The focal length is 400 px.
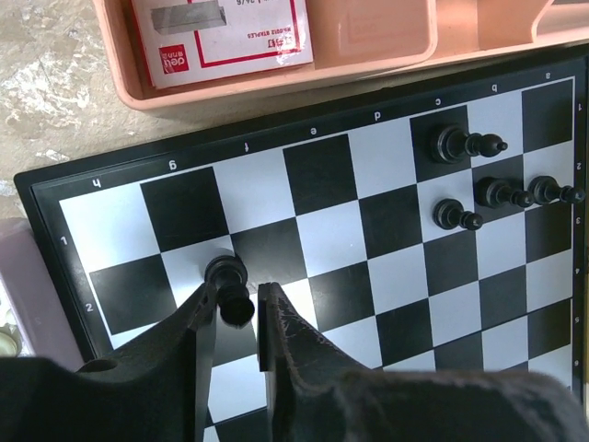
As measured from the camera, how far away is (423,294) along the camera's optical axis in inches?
8.47

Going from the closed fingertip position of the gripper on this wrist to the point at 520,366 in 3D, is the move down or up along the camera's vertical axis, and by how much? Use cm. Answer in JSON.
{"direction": "down", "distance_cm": 6.3}

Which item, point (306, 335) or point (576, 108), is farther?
point (576, 108)

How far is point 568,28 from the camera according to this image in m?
0.184

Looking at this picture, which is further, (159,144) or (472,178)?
(472,178)

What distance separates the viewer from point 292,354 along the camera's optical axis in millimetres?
81

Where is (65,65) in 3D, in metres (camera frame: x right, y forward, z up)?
(-0.095, 0.156, 0.064)

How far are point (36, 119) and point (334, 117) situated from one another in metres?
0.128

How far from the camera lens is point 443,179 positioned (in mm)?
202

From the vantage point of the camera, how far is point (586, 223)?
238 mm

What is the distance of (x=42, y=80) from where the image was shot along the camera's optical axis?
0.508ft

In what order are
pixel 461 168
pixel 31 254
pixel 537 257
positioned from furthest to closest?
pixel 537 257, pixel 461 168, pixel 31 254

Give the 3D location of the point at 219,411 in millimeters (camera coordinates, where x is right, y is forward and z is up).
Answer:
(-38, 196, -96)

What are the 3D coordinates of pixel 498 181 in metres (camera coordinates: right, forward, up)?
(0.102, 0.207, 0.020)

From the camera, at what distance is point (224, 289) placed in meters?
0.145

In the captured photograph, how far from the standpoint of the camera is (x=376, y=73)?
0.396 feet

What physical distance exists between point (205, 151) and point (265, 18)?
59 millimetres

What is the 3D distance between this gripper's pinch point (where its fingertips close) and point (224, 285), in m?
0.009

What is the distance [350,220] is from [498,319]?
0.115 meters

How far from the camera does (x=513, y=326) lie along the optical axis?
0.240 meters

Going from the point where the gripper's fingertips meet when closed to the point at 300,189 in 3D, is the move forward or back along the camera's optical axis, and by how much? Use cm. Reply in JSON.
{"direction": "forward", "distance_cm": 3.5}

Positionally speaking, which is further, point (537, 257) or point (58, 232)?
point (537, 257)

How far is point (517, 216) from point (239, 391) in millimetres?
174

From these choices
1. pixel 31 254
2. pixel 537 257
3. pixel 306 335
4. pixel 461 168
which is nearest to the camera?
pixel 306 335

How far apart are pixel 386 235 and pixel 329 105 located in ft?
0.228

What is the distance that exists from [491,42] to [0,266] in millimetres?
222

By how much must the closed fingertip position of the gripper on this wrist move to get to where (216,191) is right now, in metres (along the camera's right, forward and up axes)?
(-0.015, 0.024, 0.039)
